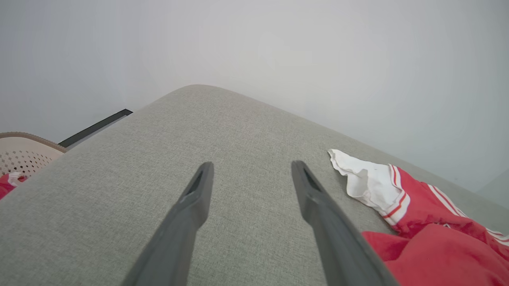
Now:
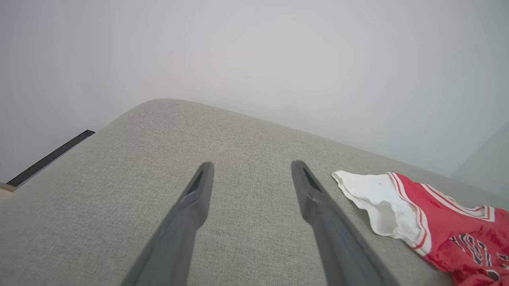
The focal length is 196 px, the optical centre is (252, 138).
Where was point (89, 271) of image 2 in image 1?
[149, 209]
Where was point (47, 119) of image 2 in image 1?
[94, 94]
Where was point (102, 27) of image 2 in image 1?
[153, 15]
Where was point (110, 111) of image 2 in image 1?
[149, 93]
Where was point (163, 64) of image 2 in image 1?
[204, 54]
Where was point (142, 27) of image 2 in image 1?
[190, 18]
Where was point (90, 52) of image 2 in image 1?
[139, 37]
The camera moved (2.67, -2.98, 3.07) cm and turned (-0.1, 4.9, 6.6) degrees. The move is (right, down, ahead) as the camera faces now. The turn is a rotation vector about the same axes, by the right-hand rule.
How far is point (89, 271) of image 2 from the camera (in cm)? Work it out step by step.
Same point in image 1: (149, 209)
Lens distortion: too large to triangulate
Estimated depth ≈ 16.0 cm
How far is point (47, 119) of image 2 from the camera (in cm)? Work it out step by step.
Same point in image 1: (94, 94)
Lens distortion: too large to triangulate
Estimated depth ≈ 60.8 cm
